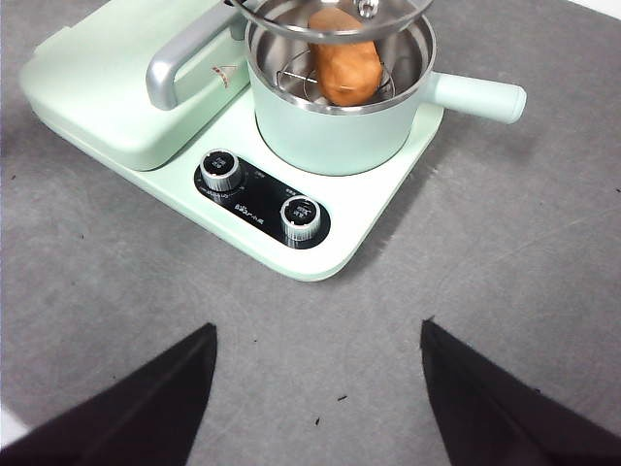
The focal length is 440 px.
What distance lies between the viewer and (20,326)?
38.0 centimetres

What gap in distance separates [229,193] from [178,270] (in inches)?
3.64

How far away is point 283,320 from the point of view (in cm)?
39.0

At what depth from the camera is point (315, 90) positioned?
414 millimetres

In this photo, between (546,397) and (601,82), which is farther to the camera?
(601,82)

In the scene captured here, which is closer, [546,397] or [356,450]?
[546,397]

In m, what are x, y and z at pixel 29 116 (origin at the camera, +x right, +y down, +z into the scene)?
(-0.321, -0.127, 0.488)

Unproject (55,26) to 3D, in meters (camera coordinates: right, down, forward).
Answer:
(-0.336, -0.263, 0.561)

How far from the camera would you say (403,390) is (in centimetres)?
36.5

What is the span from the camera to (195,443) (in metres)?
0.343

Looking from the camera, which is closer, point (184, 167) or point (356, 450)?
point (356, 450)

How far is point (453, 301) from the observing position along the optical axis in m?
0.404

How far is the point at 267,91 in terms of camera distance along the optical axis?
0.341m

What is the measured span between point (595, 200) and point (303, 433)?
376 mm

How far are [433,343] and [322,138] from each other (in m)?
0.269

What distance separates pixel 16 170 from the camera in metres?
0.454

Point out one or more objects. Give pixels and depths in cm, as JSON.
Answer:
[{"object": "lid", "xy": [330, 17], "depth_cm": 36.3}, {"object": "orange-brown potato", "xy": [344, 60], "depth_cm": 35.5}]

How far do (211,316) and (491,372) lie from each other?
32.9cm
